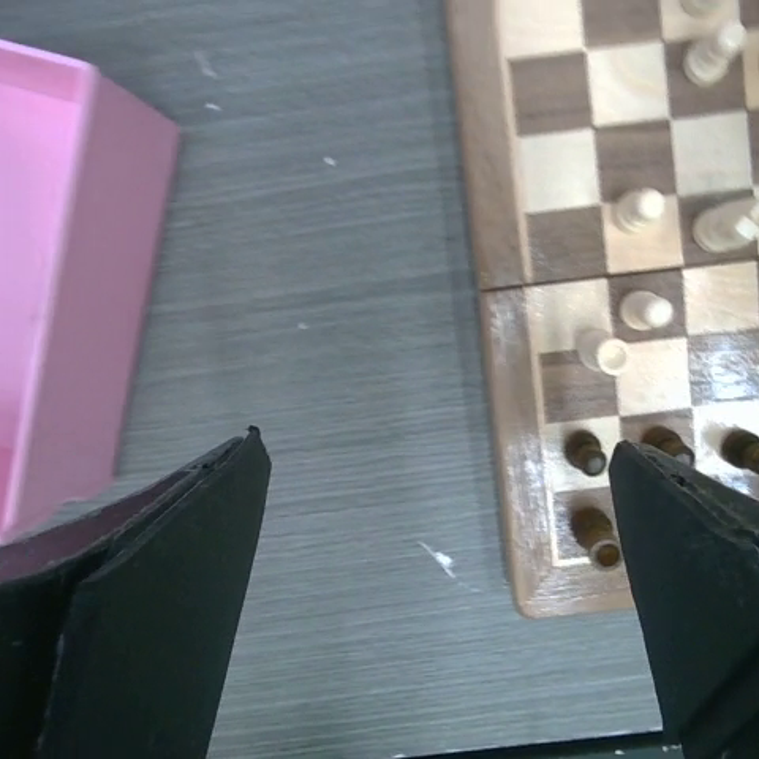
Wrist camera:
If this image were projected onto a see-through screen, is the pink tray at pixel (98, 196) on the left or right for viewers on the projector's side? Left
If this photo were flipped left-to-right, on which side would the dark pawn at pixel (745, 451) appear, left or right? Left
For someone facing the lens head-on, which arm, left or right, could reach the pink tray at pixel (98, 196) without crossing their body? Right
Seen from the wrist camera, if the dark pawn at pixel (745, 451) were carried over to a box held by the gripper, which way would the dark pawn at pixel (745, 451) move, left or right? Left
